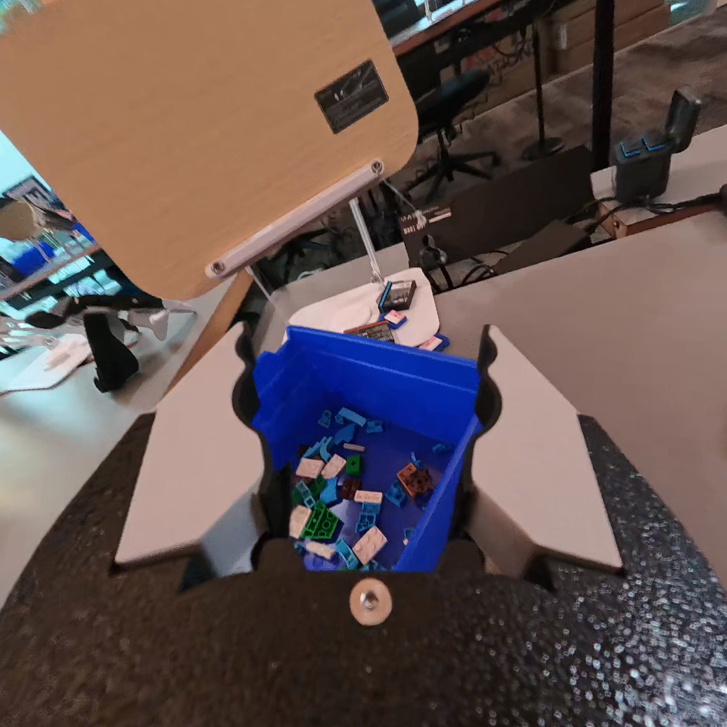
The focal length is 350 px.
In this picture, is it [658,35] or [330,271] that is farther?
[658,35]

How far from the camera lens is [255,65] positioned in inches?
12.56

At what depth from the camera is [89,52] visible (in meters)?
0.285

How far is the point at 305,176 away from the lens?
1.168 feet

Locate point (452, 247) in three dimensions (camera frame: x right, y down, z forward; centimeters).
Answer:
(13.3, -17.3, 51.8)

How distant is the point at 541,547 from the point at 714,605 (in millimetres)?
24

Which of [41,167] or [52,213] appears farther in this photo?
[52,213]

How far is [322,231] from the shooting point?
236.5 centimetres

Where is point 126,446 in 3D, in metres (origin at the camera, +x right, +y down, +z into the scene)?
(-0.053, 0.018, 0.079)

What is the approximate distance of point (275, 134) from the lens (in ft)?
1.111

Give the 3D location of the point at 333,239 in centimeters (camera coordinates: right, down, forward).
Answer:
(-19.4, -81.9, 229.8)

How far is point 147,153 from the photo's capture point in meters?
0.314

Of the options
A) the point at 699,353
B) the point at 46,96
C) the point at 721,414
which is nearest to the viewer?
the point at 721,414

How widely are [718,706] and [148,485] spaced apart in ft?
0.304

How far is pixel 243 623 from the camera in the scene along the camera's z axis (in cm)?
4.8

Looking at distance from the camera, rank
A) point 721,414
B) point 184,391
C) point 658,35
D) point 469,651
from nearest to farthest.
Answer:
1. point 469,651
2. point 184,391
3. point 721,414
4. point 658,35

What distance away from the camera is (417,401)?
28.3 cm

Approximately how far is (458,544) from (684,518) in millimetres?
232

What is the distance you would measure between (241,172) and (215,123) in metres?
0.044

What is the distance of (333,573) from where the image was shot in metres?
0.054

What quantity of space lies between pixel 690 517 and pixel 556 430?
0.203 metres

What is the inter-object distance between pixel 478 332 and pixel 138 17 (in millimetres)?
410
